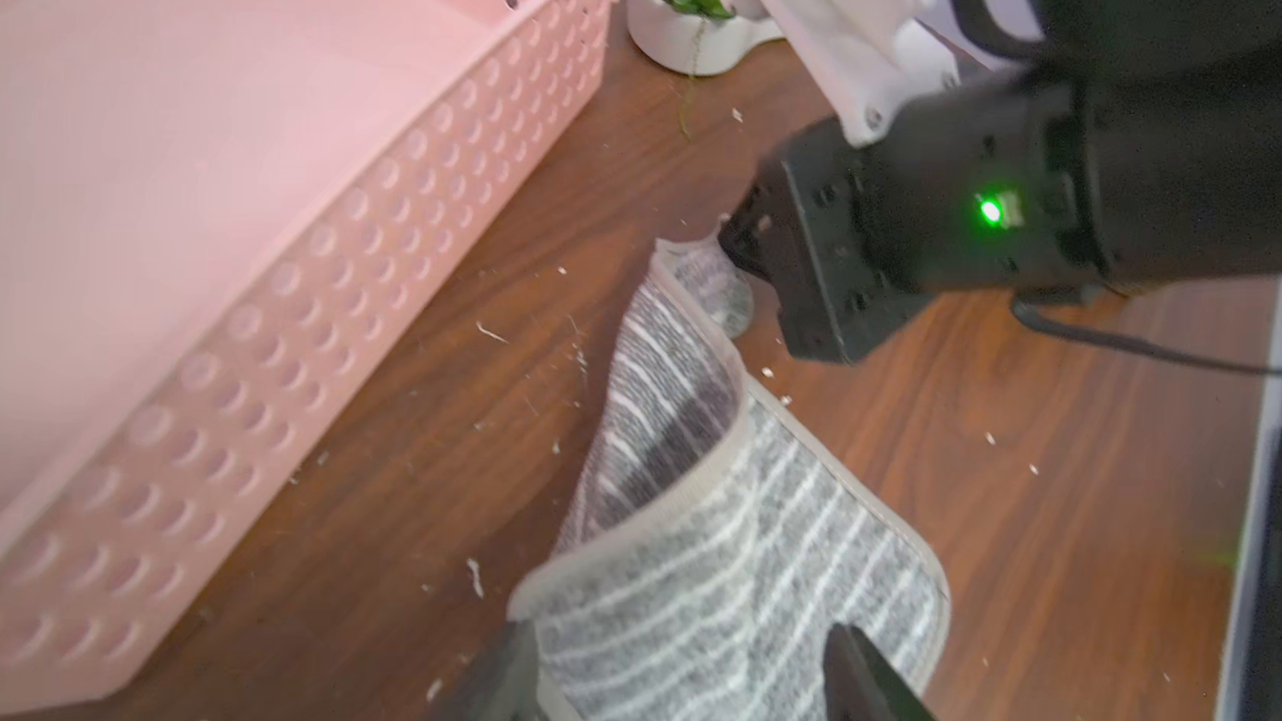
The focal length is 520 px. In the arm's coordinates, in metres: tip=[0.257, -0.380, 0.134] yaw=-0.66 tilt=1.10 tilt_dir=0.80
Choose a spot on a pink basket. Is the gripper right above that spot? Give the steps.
Pink basket: at (496, 103)
Spot straight below the gripper: (620, 648)
Offset right in the picture ≈ -0.063 m
Offset up in the picture ≈ 0.161 m
Picture right, in the arm's axes = (cos(yaw), sin(yaw)) = (cos(-0.66), sin(-0.66)) = (0.790, -0.613)
Picture up, in the arm's axes = (-sin(yaw), cos(yaw)) = (0.613, 0.790)
Move = offset right × picture right + offset up × picture up = -0.063 × (0.790, -0.613) + 0.161 × (0.613, 0.790) = (0.049, 0.166) m
Target = tip + move = (0.257, -0.380) + (0.049, 0.166) = (0.306, -0.214) m
Distance to move = √(0.049² + 0.166²) = 0.173 m
Lined up (within 0.02 m)? 0.173 ≥ 0.02, so no
